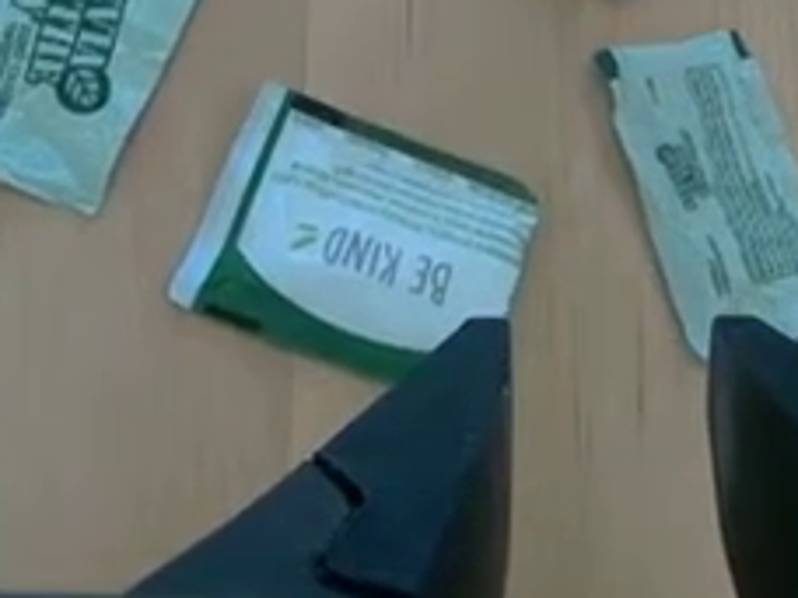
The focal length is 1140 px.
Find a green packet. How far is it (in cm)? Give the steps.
Location: (362, 239)
Opposite edges: (216, 189), (508, 307)
Size in the image = sqrt((508 - 216)^2 + (307 - 189)^2) = 315 px
Real size: about 5.2 cm
Distance = focal length * real size / size in the image = 1140 * 5.2 / 315 = 18.8 cm
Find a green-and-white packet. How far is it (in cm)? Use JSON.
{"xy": [733, 222], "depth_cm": 20.3}
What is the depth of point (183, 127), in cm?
18.8
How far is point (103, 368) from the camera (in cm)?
17.2
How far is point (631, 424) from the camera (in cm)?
18.8
